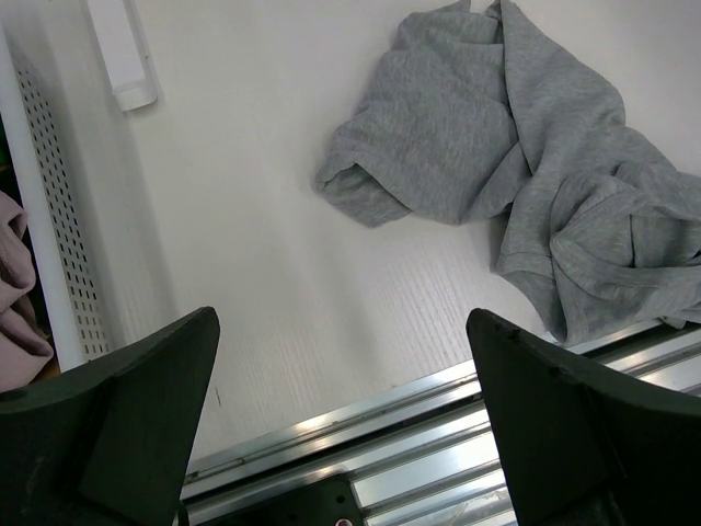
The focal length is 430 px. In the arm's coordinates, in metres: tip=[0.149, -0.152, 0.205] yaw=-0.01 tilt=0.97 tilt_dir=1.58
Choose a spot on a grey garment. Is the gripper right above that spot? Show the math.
Grey garment: pixel (480, 121)
Spot straight below the gripper: (355, 316)
Offset right in the picture ≈ 0.098 m
Offset up in the picture ≈ 0.155 m
Picture right, in the arm's axes = (cos(yaw), sin(yaw)) = (cos(-0.01), sin(-0.01)) = (1.000, -0.010)
Picture up, in the arm's axes = (-sin(yaw), cos(yaw)) = (0.010, 1.000)
Move = offset right × picture right + offset up × picture up = 0.098 × (1.000, -0.010) + 0.155 × (0.010, 1.000) = (0.100, 0.154) m
Target = tip + move = (0.149, -0.152) + (0.100, 0.154) = (0.249, 0.002) m
Distance to move = √(0.100² + 0.154²) = 0.184 m
Lined up (within 0.02 m)? 0.184 ≥ 0.02, so no
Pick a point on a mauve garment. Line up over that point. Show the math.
Mauve garment: pixel (25, 350)
Spot straight below the gripper: (355, 316)
Offset right in the picture ≈ -0.211 m
Offset up in the picture ≈ -0.022 m
Picture right, in the arm's axes = (cos(yaw), sin(yaw)) = (cos(-0.01), sin(-0.01)) = (1.000, -0.010)
Picture up, in the arm's axes = (-sin(yaw), cos(yaw)) = (0.010, 1.000)
Move = offset right × picture right + offset up × picture up = -0.211 × (1.000, -0.010) + (-0.022) × (0.010, 1.000) = (-0.211, -0.020) m
Target = tip + move = (0.149, -0.152) + (-0.211, -0.020) = (-0.062, -0.172) m
Distance to move = √((-0.211)² + (-0.020)²) = 0.212 m
Lined up before moving (within 0.02 m)? 0.212 ≥ 0.02, so no
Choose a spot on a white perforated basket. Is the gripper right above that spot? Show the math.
White perforated basket: pixel (49, 236)
Spot straight below the gripper: (355, 316)
Offset right in the picture ≈ -0.183 m
Offset up in the picture ≈ 0.048 m
Picture right, in the arm's axes = (cos(yaw), sin(yaw)) = (cos(-0.01), sin(-0.01)) = (1.000, -0.010)
Picture up, in the arm's axes = (-sin(yaw), cos(yaw)) = (0.010, 1.000)
Move = offset right × picture right + offset up × picture up = -0.183 × (1.000, -0.010) + 0.048 × (0.010, 1.000) = (-0.183, 0.050) m
Target = tip + move = (0.149, -0.152) + (-0.183, 0.050) = (-0.034, -0.102) m
Distance to move = √((-0.183)² + 0.050²) = 0.190 m
Lined up (within 0.02 m)? 0.190 ≥ 0.02, so no
